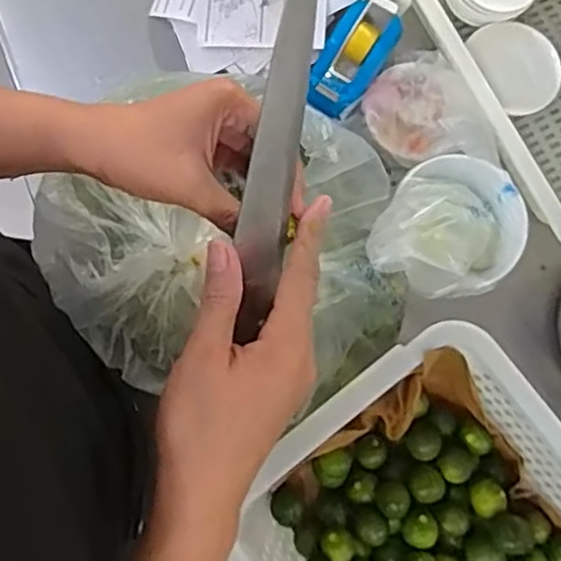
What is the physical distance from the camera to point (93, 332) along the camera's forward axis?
493mm

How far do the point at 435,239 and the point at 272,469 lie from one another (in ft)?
0.627

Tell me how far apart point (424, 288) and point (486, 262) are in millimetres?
73

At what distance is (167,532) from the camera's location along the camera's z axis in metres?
0.346

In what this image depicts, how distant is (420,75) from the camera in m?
0.570

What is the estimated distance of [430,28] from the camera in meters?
0.544

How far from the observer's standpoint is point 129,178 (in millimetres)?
370

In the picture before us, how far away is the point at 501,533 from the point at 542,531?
0.173ft

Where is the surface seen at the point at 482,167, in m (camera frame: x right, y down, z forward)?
(0.164, -0.096, 0.554)

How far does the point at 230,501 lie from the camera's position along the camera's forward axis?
37.0 centimetres

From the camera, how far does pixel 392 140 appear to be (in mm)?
575

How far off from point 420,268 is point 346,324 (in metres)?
0.066

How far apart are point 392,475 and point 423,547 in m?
0.050

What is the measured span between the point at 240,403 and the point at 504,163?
333 mm

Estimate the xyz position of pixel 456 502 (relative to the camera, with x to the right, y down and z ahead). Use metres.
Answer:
(0.129, 0.158, 0.561)

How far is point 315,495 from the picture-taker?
0.575 m

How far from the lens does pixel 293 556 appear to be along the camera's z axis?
55.9cm

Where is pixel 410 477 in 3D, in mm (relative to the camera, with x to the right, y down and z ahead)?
(95, 140, 552)
